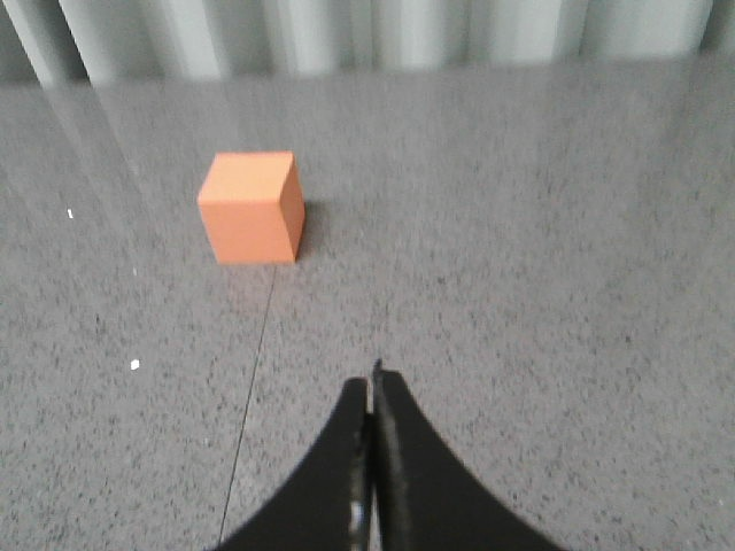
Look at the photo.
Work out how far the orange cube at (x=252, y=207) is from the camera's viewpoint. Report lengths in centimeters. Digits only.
39.6
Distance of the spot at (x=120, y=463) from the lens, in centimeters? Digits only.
32.1
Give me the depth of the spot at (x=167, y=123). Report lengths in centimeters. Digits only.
60.4
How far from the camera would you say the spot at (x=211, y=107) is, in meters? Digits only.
0.625
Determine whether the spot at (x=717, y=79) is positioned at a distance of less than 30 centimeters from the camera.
Nope
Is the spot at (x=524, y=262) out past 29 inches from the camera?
Nope
